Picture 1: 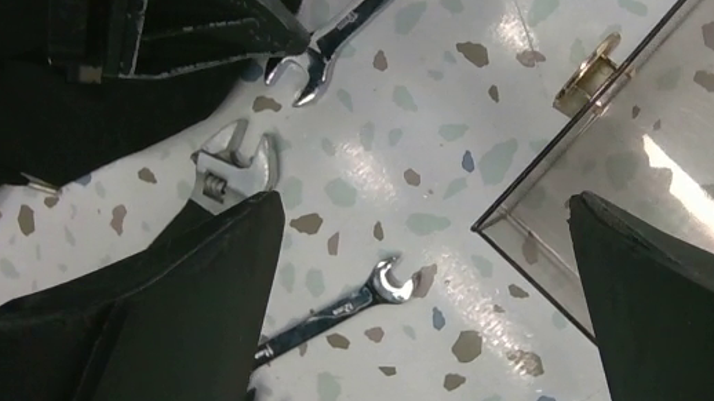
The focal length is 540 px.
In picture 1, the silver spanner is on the left.
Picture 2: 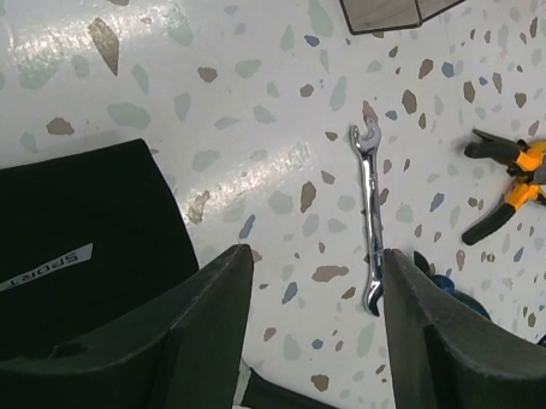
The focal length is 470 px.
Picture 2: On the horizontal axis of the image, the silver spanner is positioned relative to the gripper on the right.
